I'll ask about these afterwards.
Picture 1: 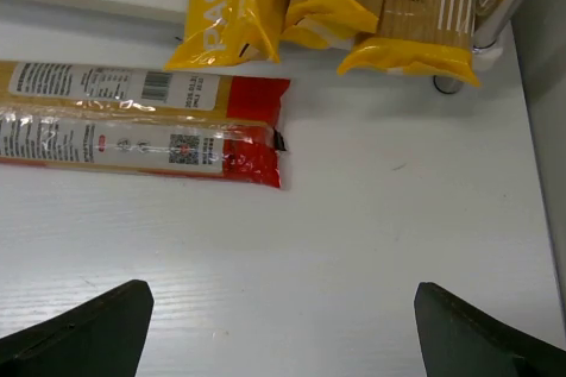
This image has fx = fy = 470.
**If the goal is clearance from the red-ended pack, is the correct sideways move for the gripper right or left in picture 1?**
Right.

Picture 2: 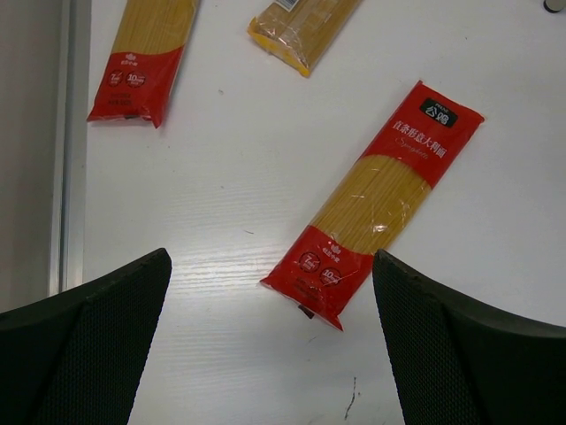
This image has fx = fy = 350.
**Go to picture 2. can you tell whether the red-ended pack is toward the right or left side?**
Right.

